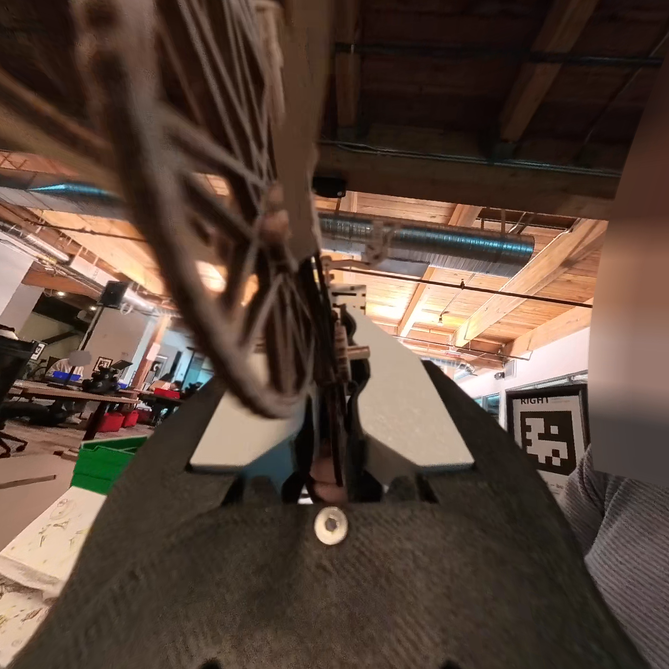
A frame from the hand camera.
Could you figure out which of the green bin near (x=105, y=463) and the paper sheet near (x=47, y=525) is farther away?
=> green bin
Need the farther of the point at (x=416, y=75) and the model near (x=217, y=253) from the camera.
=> point at (x=416, y=75)
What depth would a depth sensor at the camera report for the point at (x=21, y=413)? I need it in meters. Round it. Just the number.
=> 2.61
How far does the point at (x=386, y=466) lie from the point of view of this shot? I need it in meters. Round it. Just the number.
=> 0.07
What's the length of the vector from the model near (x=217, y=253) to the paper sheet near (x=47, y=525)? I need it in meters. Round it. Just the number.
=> 0.53
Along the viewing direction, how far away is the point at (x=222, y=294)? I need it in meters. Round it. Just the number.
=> 0.05
